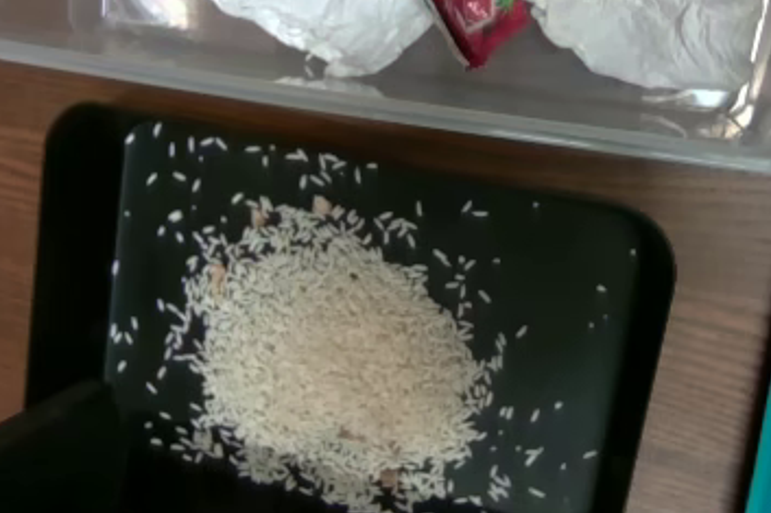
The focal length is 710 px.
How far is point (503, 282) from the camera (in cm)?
30.9
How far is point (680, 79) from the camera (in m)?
0.27
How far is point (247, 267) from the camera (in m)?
0.33
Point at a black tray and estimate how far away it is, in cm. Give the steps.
Pixel: (568, 245)
Edge pixels: (36, 305), (640, 423)
Apparent size = sqrt((640 - 36)^2 + (423 - 305)^2) = 615 px
Physical size ≈ 27.5 cm
Depth = focal length * physical size / apparent size = 710 * 27.5 / 615 = 31.7 cm
